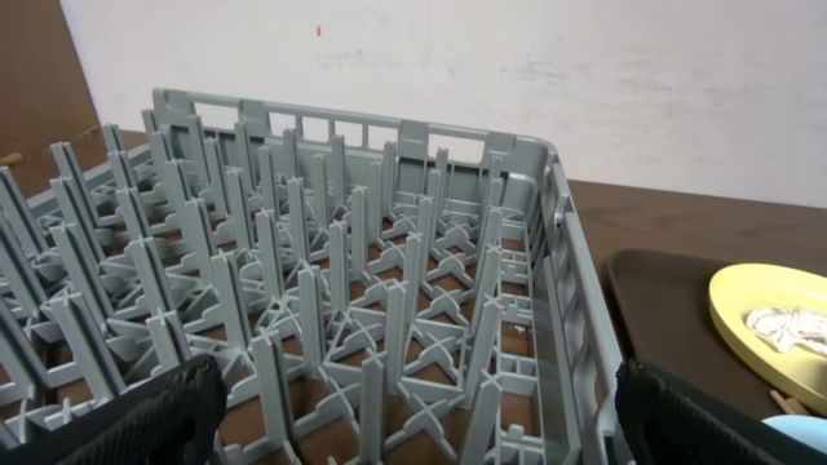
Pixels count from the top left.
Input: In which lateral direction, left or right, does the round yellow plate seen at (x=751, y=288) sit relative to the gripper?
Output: right
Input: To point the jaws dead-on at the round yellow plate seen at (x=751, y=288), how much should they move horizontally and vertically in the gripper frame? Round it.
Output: 32 centimeters right, 15 centimeters down
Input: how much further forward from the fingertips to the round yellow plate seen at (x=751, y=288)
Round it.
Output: 26 centimeters
